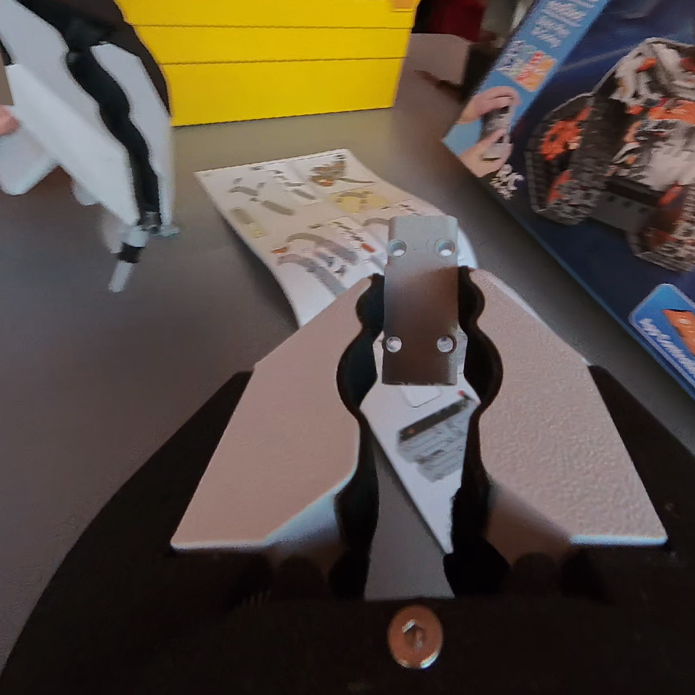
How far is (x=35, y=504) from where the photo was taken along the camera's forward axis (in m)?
0.194

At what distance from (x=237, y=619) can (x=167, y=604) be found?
12mm

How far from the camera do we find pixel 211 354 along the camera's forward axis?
9.51 inches

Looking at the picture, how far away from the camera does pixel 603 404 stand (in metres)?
0.079

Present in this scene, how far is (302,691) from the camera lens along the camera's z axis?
5.0 cm

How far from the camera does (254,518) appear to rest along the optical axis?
0.072 m

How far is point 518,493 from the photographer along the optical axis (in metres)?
0.068

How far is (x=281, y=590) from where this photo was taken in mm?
62

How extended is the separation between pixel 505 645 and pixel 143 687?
37 millimetres

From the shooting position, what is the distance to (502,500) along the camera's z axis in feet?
0.222

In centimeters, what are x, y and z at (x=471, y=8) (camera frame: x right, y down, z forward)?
(87.1, -234.1, 290.5)

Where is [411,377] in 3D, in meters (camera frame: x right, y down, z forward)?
(0.022, 0.008, 0.141)

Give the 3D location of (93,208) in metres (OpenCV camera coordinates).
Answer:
(-0.154, -0.091, 0.318)

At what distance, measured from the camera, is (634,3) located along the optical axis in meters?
0.235

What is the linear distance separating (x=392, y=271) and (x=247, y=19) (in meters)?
0.319
